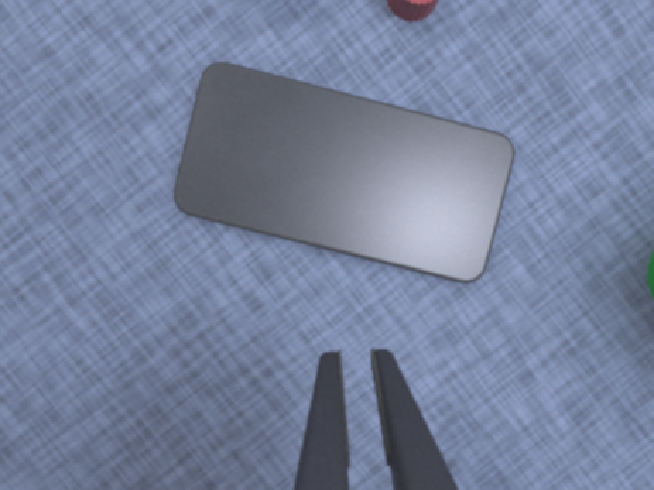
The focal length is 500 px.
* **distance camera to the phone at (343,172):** 9.6 in
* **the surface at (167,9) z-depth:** 9.8 in
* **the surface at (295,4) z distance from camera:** 9.9 in
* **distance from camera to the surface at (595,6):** 10.1 in
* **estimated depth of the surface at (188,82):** 9.8 in
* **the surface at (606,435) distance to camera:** 10.0 in
